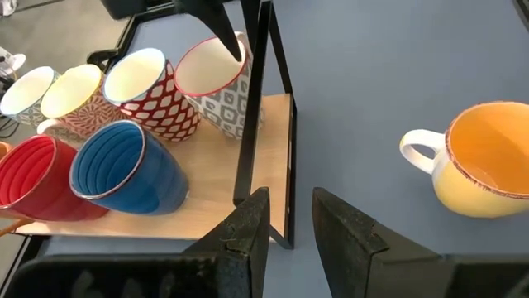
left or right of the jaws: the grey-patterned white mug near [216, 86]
left
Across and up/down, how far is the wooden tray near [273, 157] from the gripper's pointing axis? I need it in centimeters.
0.3 centimeters to the left / 6.5 centimeters down
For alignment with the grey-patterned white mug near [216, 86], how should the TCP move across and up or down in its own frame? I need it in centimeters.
6.2 centimeters to the left / 2.4 centimeters up
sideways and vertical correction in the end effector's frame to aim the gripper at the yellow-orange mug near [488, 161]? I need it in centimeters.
21.8 centimeters to the right / 4.8 centimeters down
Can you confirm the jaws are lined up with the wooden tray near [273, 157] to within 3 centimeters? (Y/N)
N
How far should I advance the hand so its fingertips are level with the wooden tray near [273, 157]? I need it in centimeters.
21.2 centimeters
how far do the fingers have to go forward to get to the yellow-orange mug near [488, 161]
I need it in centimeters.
15.8 centimeters
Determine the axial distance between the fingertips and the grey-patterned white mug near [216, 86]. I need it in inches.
7.2 inches
